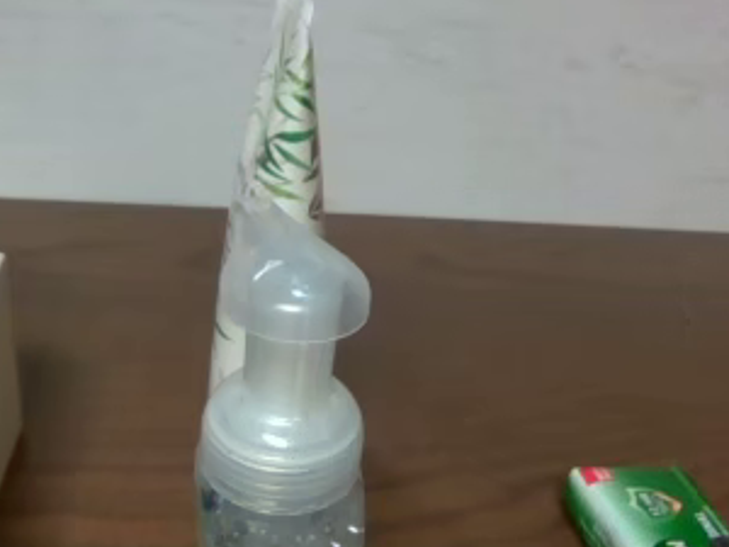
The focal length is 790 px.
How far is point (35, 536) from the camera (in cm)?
32.0
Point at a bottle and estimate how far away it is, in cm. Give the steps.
Pixel: (278, 460)
Edge pixels: (197, 474), (360, 477)
Apparent size = √((360 − 197)² + (477 − 474)²) = 163 px
Physical size ≈ 4.1 cm
Distance = focal length × physical size ÷ apparent size = 790 × 4.1 ÷ 163 = 19.9 cm
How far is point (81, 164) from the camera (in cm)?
58.7
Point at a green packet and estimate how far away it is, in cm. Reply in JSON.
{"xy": [645, 519], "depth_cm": 31.8}
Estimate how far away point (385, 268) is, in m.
0.550
